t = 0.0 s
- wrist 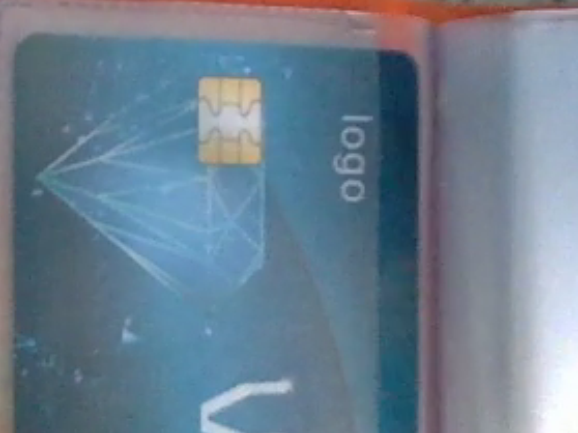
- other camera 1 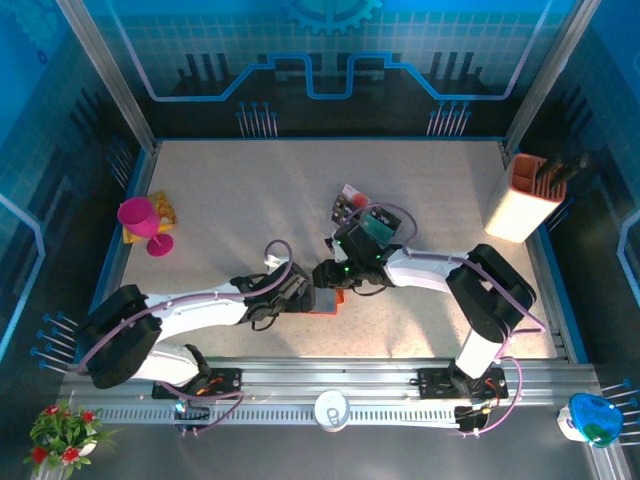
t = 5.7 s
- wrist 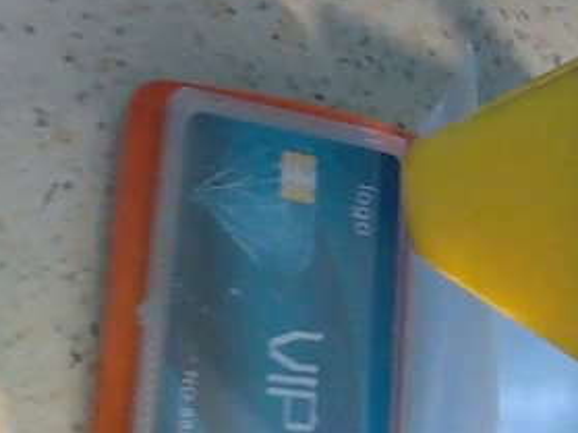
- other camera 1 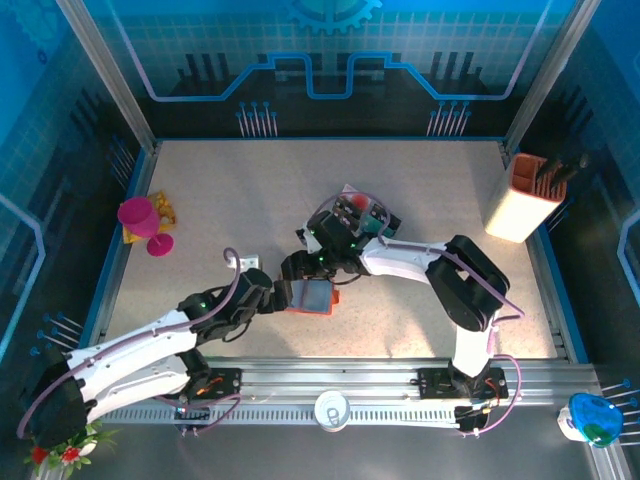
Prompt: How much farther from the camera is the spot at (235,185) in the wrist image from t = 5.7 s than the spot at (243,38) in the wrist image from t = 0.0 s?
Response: 7.0 centimetres

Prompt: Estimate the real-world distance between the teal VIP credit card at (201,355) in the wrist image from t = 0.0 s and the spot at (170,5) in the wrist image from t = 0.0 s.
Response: ~4.4 centimetres

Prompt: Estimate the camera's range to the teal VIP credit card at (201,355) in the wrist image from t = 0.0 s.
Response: ~10.0 centimetres

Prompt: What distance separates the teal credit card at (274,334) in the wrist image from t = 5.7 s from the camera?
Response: ~17.0 centimetres

